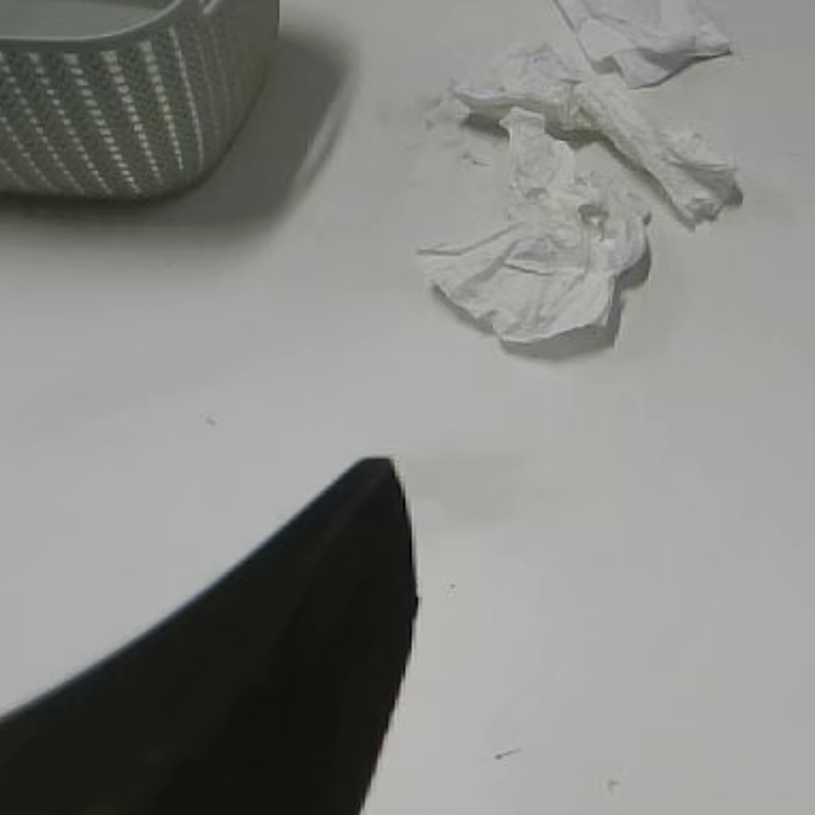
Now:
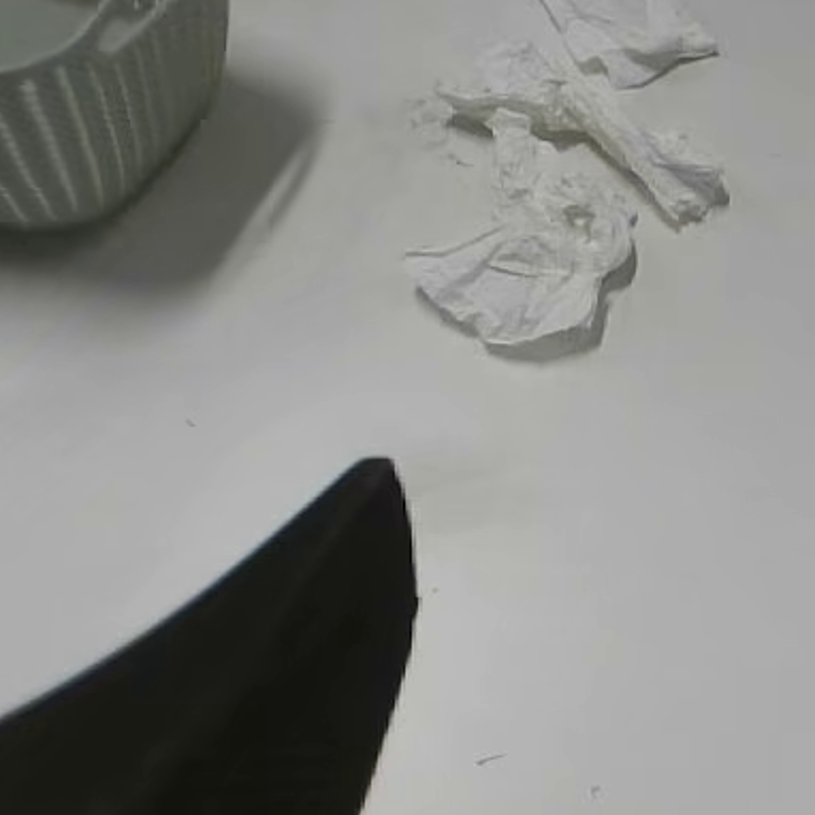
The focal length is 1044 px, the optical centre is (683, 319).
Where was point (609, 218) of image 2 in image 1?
[623, 217]
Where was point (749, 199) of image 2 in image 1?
[763, 197]
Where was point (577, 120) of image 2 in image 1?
[591, 119]
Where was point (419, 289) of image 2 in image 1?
[435, 286]
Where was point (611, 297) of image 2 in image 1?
[625, 295]
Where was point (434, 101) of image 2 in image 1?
[449, 100]
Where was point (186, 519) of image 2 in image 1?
[206, 514]
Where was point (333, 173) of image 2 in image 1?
[350, 172]
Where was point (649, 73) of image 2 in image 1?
[663, 72]
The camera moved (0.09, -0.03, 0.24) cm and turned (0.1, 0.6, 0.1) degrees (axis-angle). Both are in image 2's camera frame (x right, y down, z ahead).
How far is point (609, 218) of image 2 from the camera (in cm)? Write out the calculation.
Same point in image 1: (623, 217)
Lens distortion: small
With the camera's turn undone = (623, 217) rotated by (-0.1, -0.6, -0.1) degrees = (612, 219)
Disparity in x = 612 - 609 = 3 px, too small to triangulate
Depth by eye ≈ 44.1 cm
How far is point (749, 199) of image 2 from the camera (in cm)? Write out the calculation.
Same point in image 1: (763, 197)
Lens distortion: small
With the camera's turn undone = (763, 197) rotated by (-0.1, -0.6, -0.1) degrees = (752, 199)
Disparity in x = 752 - 749 = 3 px, too small to triangulate
Depth by eye ≈ 45.8 cm
